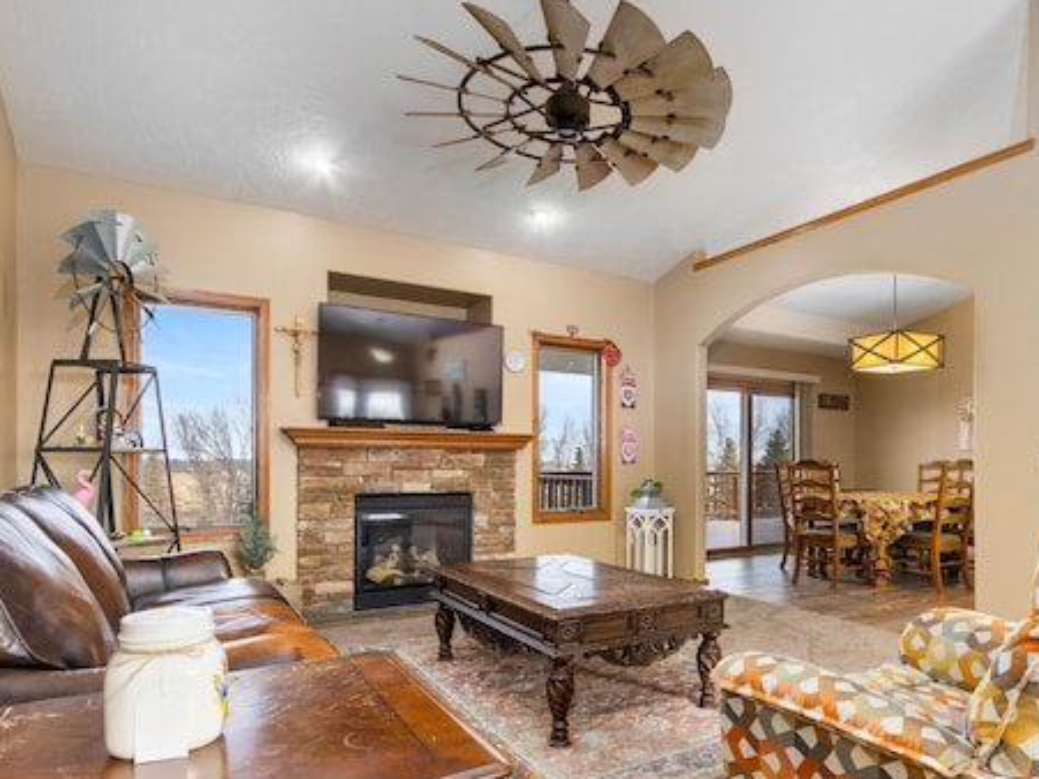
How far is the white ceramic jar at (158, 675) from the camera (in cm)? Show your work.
Edges: (165, 605), (165, 760)
True span ≈ 20.4 cm
Span in the image = 760 − 605 = 155 px
Focal length ≈ 680 px
Depth = focal length × true span / span in the image = 680 × 20.4 / 155 = 89.5 cm
